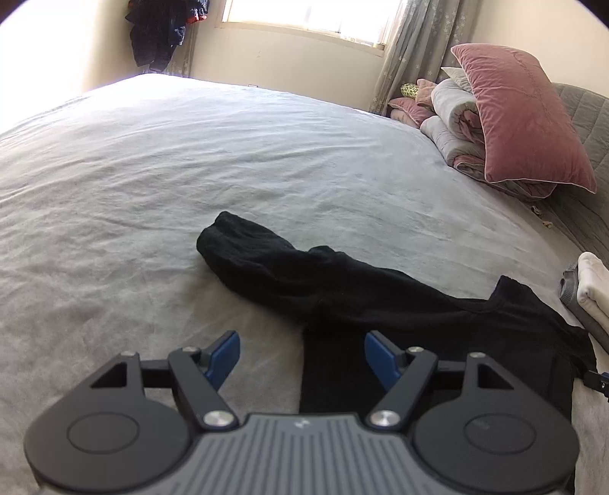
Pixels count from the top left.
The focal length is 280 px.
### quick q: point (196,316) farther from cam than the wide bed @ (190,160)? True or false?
False.

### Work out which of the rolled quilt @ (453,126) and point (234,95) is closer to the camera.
The rolled quilt @ (453,126) is closest.

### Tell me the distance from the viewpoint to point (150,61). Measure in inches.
It's roughly 57.3 inches from the lens.

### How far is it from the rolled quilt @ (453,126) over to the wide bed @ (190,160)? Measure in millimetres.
Best guess: 865 millimetres.

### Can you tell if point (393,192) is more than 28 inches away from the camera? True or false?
False.

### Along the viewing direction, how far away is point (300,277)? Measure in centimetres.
Estimated at 22.4 centimetres.

